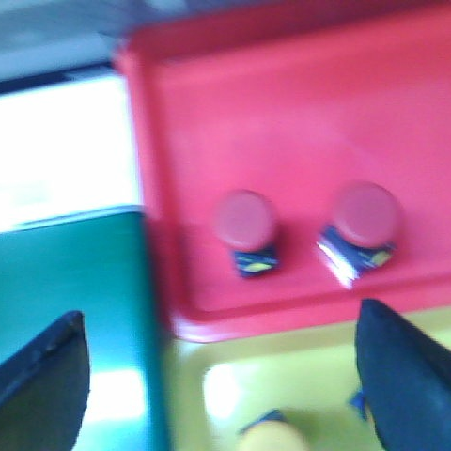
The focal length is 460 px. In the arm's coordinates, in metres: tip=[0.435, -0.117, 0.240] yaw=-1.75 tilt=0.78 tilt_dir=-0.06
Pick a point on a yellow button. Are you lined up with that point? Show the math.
Yellow button: at (269, 436)
Where the gripper would land if lowered straight down: (267, 389)
Offset right in the image: about 0.004 m
Offset up in the image: about -0.026 m
Image right, in the arm's axes = (cos(yaw), sin(yaw)) = (cos(-1.75), sin(-1.75)) = (-0.178, -0.984)
Image up, in the arm's axes = (-sin(yaw), cos(yaw)) = (0.984, -0.178)
Move = offset right * image right + offset up * image up = 0.004 * (-0.178, -0.984) + (-0.026) * (0.984, -0.178) = (-0.026, 0.001) m
Target = tip + move = (0.435, -0.117) + (-0.026, 0.001) = (0.409, -0.116) m
Distance to move = sqrt((-0.026)^2 + 0.001^2) = 0.026 m
Lined up (within 0.02 m)? 0.026 >= 0.02, so no
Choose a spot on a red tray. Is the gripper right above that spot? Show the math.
Red tray: at (289, 101)
Where the gripper would land if lowered straight down: (267, 389)
Offset right in the image: about 0.032 m
Offset up in the image: about 0.221 m
Image right, in the arm's axes = (cos(yaw), sin(yaw)) = (cos(-1.75), sin(-1.75)) = (-0.178, -0.984)
Image up, in the arm's axes = (-sin(yaw), cos(yaw)) = (0.984, -0.178)
Move = offset right * image right + offset up * image up = 0.032 * (-0.178, -0.984) + 0.221 * (0.984, -0.178) = (0.212, -0.071) m
Target = tip + move = (0.435, -0.117) + (0.212, -0.071) = (0.647, -0.188) m
Distance to move = sqrt(0.212^2 + (-0.071)^2) = 0.224 m
Lined up (within 0.02 m)? 0.224 >= 0.02, so no
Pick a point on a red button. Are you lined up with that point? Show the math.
Red button: at (245, 225)
Where the gripper would land if lowered straight down: (267, 389)
Offset right in the image: about -0.003 m
Offset up in the image: about 0.085 m
Image right, in the arm's axes = (cos(yaw), sin(yaw)) = (cos(-1.75), sin(-1.75)) = (-0.178, -0.984)
Image up, in the arm's axes = (-sin(yaw), cos(yaw)) = (0.984, -0.178)
Move = offset right * image right + offset up * image up = -0.003 * (-0.178, -0.984) + 0.085 * (0.984, -0.178) = (0.084, -0.012) m
Target = tip + move = (0.435, -0.117) + (0.084, -0.012) = (0.519, -0.129) m
Distance to move = sqrt(0.084^2 + (-0.012)^2) = 0.085 m
Lined up (within 0.02 m)? 0.085 >= 0.02, so no
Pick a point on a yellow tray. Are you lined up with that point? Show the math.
Yellow tray: at (300, 373)
Where the gripper would land if lowered straight down: (267, 389)
Offset right in the image: about 0.024 m
Offset up in the image: about 0.010 m
Image right, in the arm's axes = (cos(yaw), sin(yaw)) = (cos(-1.75), sin(-1.75)) = (-0.178, -0.984)
Image up, in the arm's axes = (-sin(yaw), cos(yaw)) = (0.984, -0.178)
Move = offset right * image right + offset up * image up = 0.024 * (-0.178, -0.984) + 0.010 * (0.984, -0.178) = (0.006, -0.025) m
Target = tip + move = (0.435, -0.117) + (0.006, -0.025) = (0.441, -0.142) m
Distance to move = sqrt(0.006^2 + (-0.025)^2) = 0.026 m
Lined up (within 0.02 m)? 0.026 >= 0.02, so no
